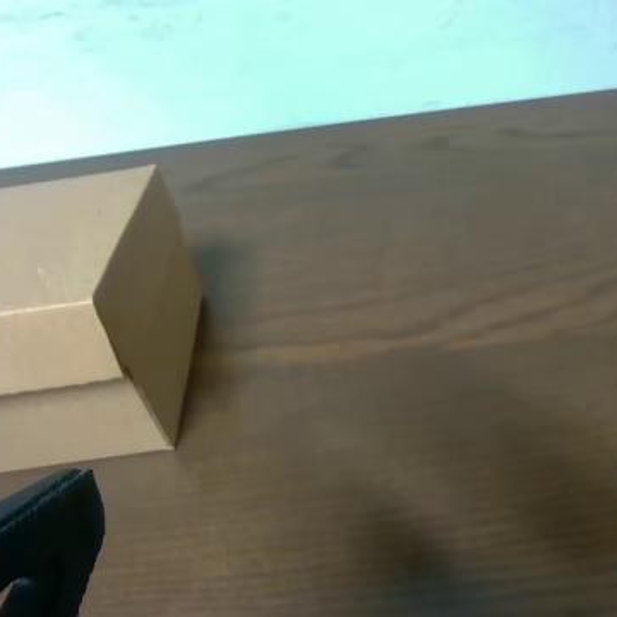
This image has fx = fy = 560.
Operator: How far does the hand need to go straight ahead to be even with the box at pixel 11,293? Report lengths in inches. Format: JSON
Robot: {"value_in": 5.6}
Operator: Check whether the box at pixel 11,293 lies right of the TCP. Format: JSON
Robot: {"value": false}
